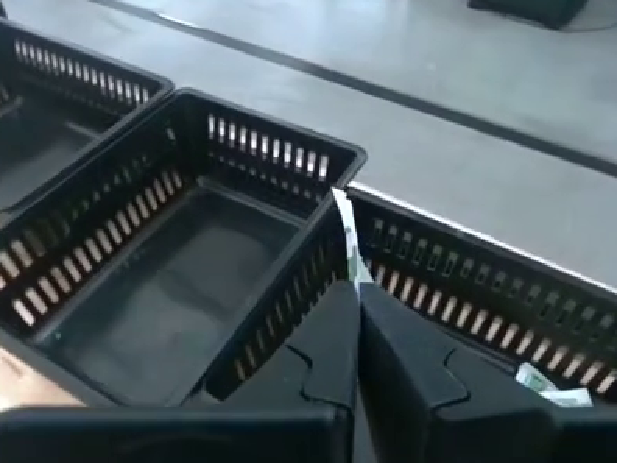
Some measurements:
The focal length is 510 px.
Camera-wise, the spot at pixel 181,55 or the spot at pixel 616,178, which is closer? spot at pixel 616,178
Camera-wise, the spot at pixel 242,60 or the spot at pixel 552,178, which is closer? spot at pixel 552,178
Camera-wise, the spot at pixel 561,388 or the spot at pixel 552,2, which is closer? spot at pixel 561,388
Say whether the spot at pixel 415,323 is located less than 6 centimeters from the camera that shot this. no
